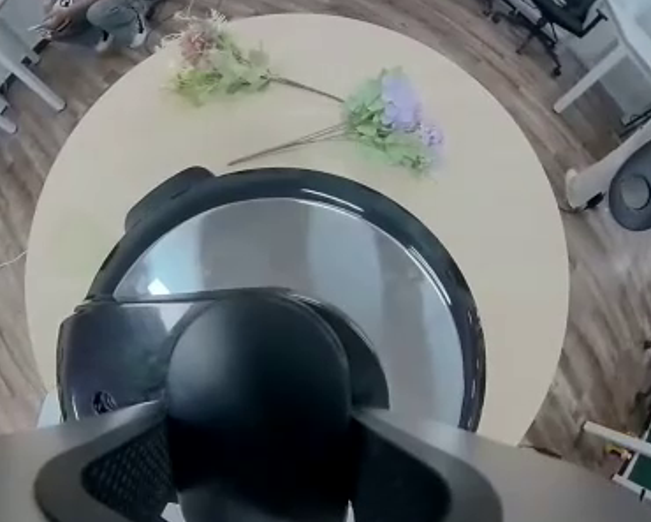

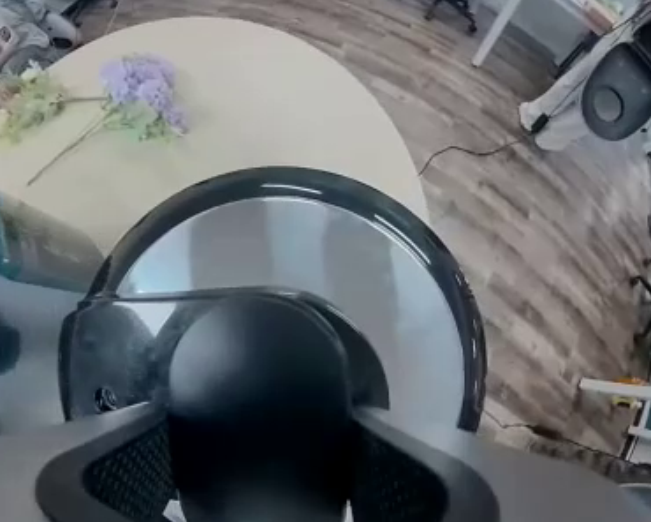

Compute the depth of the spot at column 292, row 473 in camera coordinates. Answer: roughly 8.2cm
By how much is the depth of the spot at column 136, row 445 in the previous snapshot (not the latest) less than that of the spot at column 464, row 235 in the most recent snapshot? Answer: 119.7cm
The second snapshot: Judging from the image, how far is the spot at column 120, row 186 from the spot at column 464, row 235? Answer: roughly 134.7cm
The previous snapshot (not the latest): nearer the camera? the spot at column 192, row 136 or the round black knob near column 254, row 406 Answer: the round black knob near column 254, row 406
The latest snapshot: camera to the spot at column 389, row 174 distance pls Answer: roughly 36.2cm
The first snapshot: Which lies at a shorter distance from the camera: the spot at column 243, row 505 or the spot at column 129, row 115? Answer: the spot at column 243, row 505
